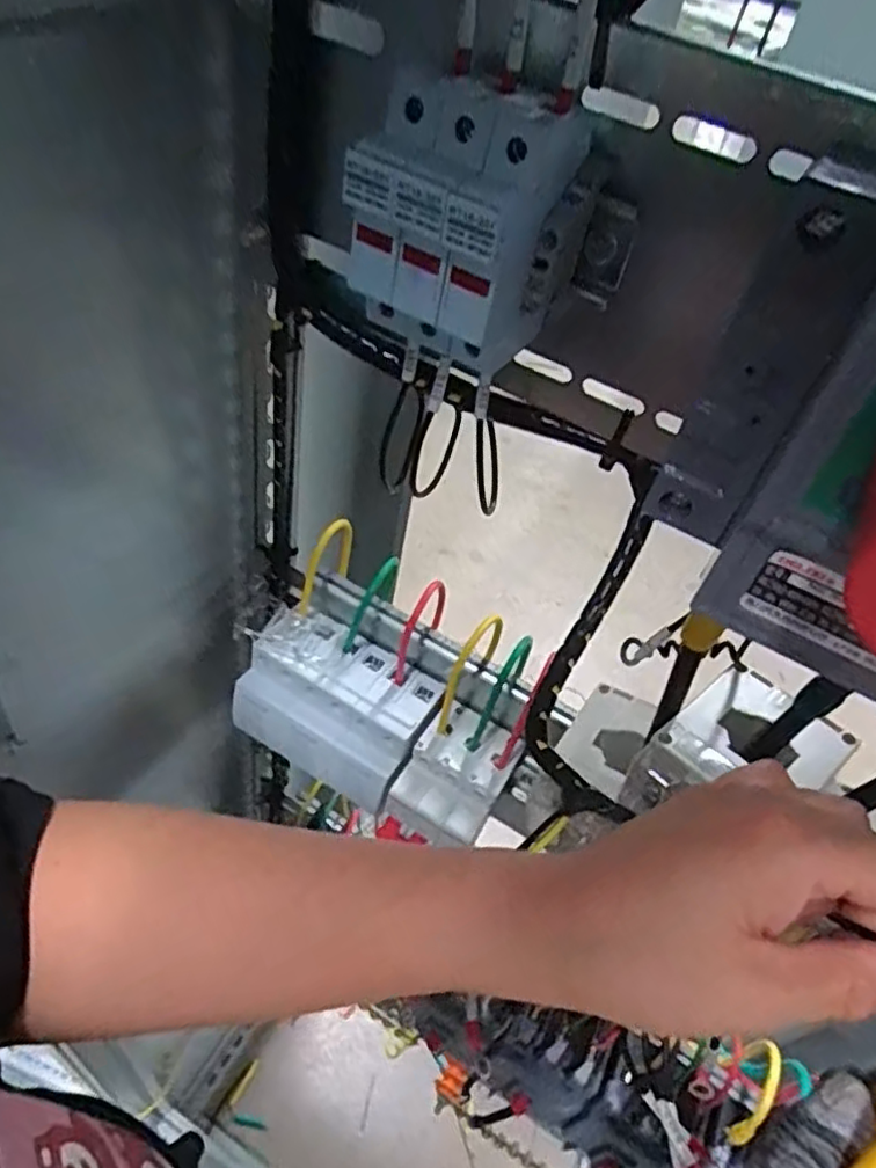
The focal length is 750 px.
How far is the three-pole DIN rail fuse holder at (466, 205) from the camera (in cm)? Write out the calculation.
Edge pixels: (473, 77), (473, 372)
Actual span ≈ 9.5 cm
Span in pixels = 372 - 77 = 295 px
Distance from the camera = focal length * actual span / span in pixels = 750 * 9.5 / 295 = 24.2 cm
